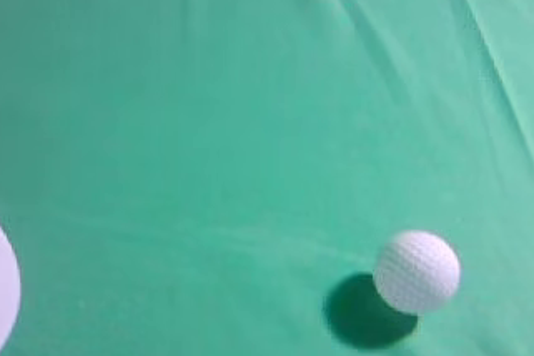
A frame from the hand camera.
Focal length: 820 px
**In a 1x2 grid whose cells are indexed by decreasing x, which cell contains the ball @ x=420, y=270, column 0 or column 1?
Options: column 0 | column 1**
column 0

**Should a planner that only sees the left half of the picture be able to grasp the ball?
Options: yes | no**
no

